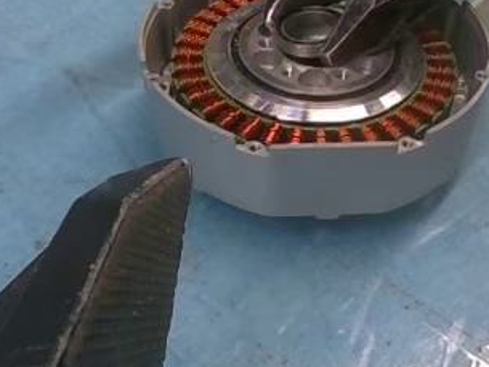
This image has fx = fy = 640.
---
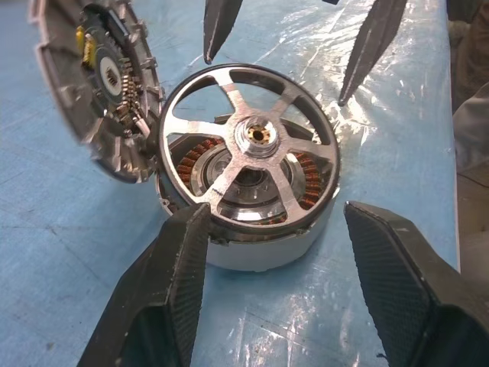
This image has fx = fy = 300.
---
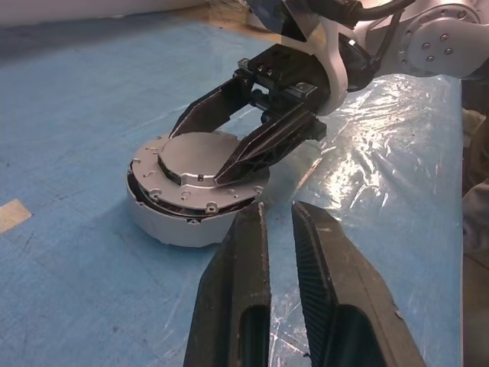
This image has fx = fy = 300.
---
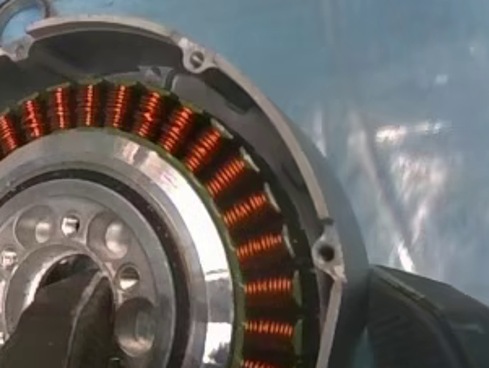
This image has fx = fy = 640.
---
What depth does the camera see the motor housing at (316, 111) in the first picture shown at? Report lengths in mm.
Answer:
Approx. 152 mm.
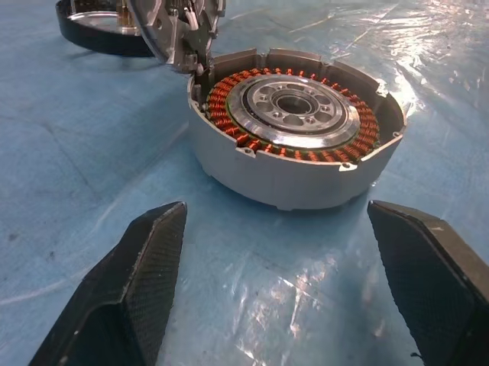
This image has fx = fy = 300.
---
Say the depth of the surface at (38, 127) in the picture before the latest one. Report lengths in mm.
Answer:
Approx. 112 mm.
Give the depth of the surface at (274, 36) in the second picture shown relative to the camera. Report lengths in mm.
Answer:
Approx. 335 mm.
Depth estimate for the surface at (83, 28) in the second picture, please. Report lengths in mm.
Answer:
Approx. 99 mm.
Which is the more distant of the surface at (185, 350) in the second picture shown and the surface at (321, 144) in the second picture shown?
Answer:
The surface at (321, 144) in the second picture shown.
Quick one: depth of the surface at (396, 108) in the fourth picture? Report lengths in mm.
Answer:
Approx. 125 mm.
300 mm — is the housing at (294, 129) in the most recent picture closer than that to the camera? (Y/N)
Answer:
Y.
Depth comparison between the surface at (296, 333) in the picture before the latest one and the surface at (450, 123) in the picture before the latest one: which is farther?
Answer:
The surface at (450, 123) in the picture before the latest one.
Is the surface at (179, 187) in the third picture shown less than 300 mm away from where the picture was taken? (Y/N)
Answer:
Y.
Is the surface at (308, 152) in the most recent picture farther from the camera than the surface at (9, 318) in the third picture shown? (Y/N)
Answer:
N.
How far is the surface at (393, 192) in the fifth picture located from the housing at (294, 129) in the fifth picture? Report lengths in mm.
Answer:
Approx. 57 mm.
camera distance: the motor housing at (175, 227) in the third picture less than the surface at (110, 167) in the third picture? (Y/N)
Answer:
Y.
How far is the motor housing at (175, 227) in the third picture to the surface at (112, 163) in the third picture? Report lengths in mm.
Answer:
Approx. 120 mm.
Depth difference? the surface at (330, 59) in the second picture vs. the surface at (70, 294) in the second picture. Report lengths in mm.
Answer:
Approx. 153 mm.
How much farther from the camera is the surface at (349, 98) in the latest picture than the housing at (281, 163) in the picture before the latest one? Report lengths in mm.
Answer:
44 mm.
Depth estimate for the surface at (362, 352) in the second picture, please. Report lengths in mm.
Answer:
Approx. 123 mm.
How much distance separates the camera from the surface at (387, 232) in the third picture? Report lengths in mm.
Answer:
Approx. 224 mm.
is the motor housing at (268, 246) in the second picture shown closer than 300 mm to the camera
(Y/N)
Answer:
Y.
